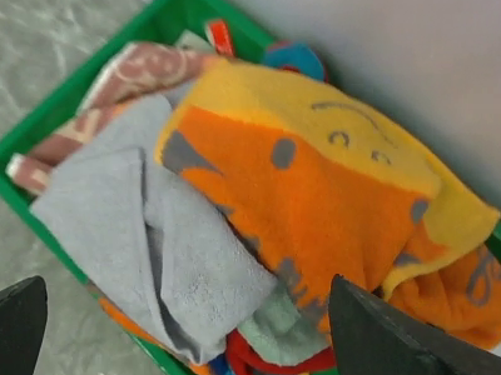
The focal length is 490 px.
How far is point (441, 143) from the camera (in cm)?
36.6
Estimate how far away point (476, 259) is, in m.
0.32
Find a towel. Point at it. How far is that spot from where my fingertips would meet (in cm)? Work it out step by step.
Where the fingertips would meet: at (184, 292), depth: about 14.9 cm
Towel: at (325, 186), depth: about 28.7 cm
Forward = object depth - fingertip depth = 28.7 - 14.9 = 13.8 cm
Right of the fingertips: about 7.7 cm
Down from the fingertips: about -4.5 cm
Total distance = sqrt(forward^2 + right^2 + down^2) = sqrt(13.8^2 + 7.7^2 + (-4.5)^2) = 16.4 cm
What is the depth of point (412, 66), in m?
0.32
